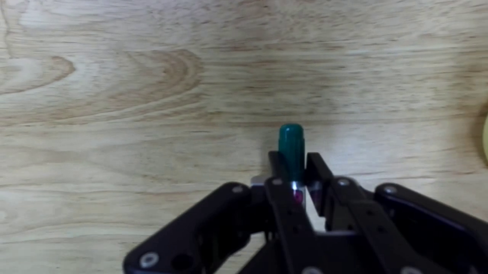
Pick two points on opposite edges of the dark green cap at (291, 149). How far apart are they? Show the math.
Real size: about 3.5 cm
Edge pixels: (291, 123), (291, 180)
Size in the image = 180 - 123 = 57 px
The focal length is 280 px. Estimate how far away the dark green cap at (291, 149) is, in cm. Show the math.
Distance = focal length * real size / size in the image = 280 * 3.5 / 57 = 17.2 cm
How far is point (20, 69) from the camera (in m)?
0.210
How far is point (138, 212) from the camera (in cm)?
22.8
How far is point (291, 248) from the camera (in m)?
0.079
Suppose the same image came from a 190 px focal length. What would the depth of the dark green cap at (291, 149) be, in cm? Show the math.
Distance = focal length * real size / size in the image = 190 * 3.5 / 57 = 11.7 cm
